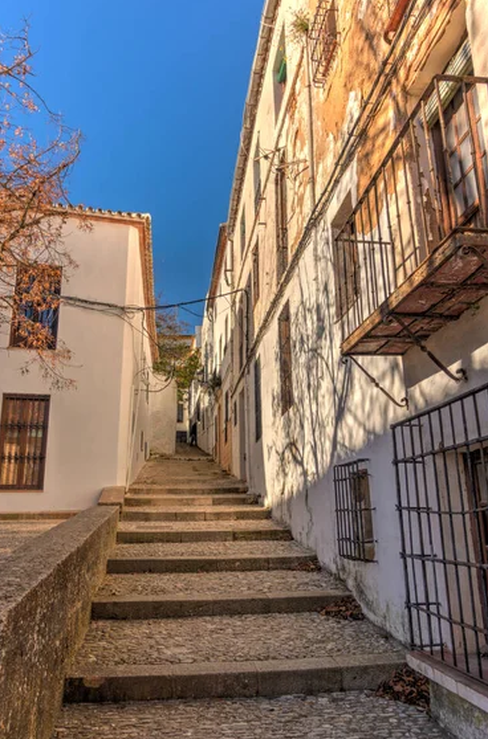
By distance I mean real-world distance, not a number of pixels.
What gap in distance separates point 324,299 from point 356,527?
2.51m

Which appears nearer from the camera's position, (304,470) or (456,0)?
(456,0)

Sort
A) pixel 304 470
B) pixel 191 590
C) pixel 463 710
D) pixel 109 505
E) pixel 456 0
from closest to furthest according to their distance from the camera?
pixel 463 710 → pixel 456 0 → pixel 191 590 → pixel 304 470 → pixel 109 505

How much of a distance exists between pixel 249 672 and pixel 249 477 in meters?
7.38

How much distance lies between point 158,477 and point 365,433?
30.5 ft

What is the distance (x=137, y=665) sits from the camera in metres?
3.51

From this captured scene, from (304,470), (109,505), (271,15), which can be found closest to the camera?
(304,470)

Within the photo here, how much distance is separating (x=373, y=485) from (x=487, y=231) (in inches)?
104

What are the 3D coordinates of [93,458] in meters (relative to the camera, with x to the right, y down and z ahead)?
(-2.84, 1.69, 9.81)

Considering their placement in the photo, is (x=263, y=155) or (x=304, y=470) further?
(x=263, y=155)

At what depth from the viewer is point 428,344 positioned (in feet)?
11.3

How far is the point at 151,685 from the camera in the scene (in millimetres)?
3322

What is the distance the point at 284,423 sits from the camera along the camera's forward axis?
793 cm

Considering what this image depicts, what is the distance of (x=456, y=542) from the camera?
327cm

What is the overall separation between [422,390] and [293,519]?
414cm

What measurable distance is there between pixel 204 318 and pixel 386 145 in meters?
22.4

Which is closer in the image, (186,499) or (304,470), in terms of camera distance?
(304,470)

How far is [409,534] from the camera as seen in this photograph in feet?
12.2

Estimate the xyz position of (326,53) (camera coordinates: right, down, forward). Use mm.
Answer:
(960, -3663, 5997)

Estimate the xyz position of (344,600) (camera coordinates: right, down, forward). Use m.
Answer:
(0.92, 2.13, 4.83)

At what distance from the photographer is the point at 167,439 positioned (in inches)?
991

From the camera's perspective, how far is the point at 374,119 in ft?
14.9

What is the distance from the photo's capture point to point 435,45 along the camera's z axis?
355 centimetres
